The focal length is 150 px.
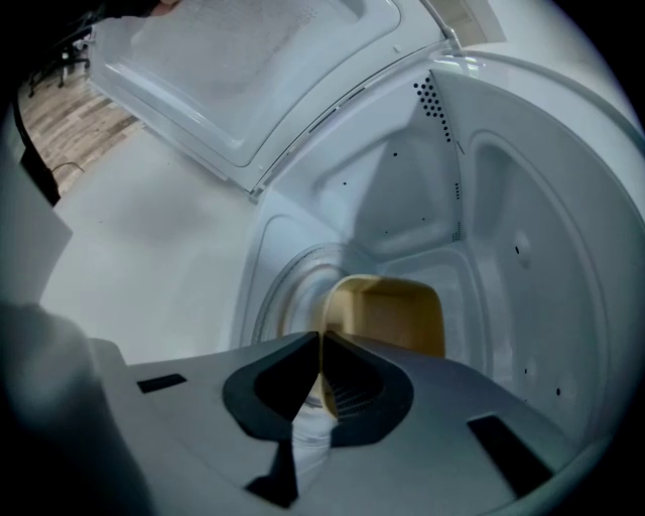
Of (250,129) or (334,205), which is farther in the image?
(334,205)

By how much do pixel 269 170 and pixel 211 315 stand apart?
0.516 ft

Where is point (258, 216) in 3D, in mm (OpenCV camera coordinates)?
(-62, -39, 143)

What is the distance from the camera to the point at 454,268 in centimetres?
22.0

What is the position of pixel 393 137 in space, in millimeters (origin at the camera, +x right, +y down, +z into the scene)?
(64, -102, 105)

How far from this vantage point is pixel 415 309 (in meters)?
0.165

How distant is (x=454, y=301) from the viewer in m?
0.211

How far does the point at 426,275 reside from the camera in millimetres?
258

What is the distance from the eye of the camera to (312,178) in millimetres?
146

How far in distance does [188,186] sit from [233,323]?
5.99 inches

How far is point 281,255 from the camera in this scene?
146mm

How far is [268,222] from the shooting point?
0.476 ft

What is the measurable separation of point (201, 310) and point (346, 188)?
207 mm

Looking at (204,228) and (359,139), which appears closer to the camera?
(359,139)

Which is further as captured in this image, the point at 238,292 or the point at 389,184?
the point at 389,184

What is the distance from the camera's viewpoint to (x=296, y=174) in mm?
140

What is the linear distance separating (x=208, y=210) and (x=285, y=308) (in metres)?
0.135

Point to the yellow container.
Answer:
[390,313]
